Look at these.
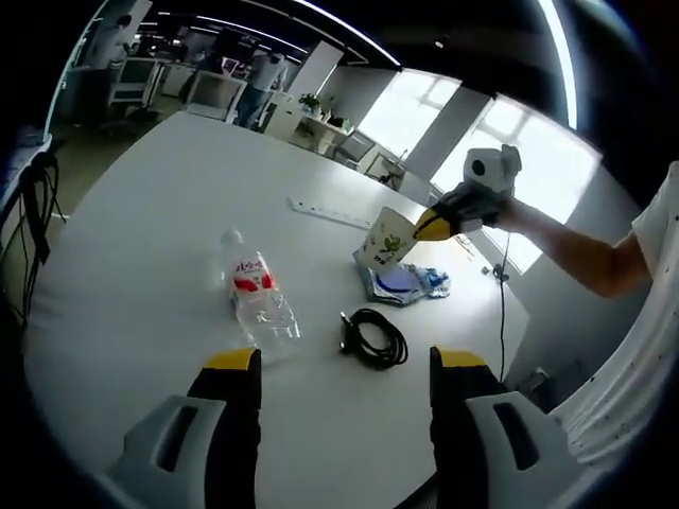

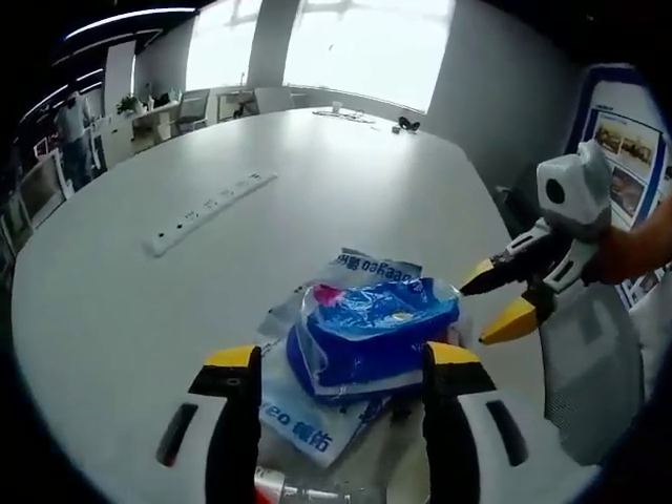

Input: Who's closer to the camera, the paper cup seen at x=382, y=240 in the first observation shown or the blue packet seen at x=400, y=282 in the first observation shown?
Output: the paper cup
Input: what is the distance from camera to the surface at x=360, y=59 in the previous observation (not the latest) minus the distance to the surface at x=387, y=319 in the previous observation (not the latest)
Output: 3793 millimeters
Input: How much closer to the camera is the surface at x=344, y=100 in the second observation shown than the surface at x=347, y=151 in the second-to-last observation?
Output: 646 millimeters
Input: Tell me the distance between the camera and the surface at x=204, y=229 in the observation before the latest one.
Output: 298 millimeters
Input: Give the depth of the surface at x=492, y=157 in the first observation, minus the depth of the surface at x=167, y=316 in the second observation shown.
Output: 60 millimeters
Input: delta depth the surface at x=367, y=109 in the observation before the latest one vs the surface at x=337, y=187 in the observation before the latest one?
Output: 3303 millimeters
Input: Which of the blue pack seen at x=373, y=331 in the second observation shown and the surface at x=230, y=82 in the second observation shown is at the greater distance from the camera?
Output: the surface at x=230, y=82 in the second observation shown
